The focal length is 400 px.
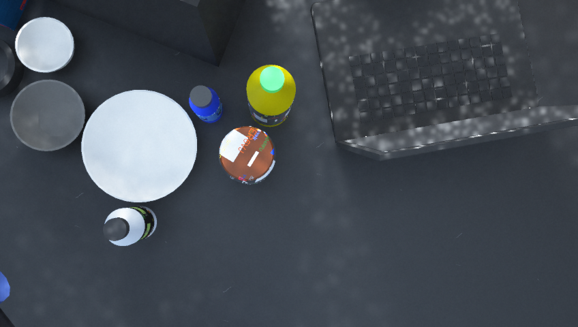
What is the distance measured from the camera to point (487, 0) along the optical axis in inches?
27.10

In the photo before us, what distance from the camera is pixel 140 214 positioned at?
1.882 feet

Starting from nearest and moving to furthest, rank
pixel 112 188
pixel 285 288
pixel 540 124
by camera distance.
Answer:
1. pixel 540 124
2. pixel 112 188
3. pixel 285 288

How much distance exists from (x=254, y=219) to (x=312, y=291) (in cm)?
14.9

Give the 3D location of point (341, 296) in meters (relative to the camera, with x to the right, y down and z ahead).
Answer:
(0.084, 0.214, 0.653)

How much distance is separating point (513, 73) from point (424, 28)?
0.17 meters

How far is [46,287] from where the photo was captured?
0.62 m

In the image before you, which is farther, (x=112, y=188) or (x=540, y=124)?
(x=112, y=188)

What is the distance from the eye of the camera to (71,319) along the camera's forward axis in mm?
623

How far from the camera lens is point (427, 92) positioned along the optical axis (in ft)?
2.20

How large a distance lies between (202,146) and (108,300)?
0.28 m

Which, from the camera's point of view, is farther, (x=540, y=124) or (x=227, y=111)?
(x=227, y=111)

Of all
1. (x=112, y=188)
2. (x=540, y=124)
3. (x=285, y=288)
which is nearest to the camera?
(x=540, y=124)

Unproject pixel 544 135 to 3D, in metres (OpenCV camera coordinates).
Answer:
(0.438, -0.047, 0.693)

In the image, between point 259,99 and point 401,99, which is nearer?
point 259,99

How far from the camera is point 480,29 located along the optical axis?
68.4 cm

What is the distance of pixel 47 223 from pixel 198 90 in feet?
1.07

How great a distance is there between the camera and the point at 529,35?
2.305ft

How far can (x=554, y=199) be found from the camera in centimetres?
68.7

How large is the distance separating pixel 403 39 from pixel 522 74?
0.21 metres

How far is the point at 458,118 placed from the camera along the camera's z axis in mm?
672

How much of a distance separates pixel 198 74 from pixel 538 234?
0.63 meters

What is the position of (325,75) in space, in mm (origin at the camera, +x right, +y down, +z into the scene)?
(60, -144, 661)
